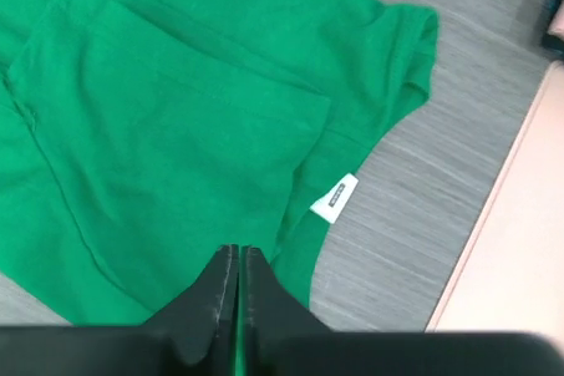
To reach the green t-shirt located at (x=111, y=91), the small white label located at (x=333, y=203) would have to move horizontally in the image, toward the left.
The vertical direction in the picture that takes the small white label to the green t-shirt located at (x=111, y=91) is up.
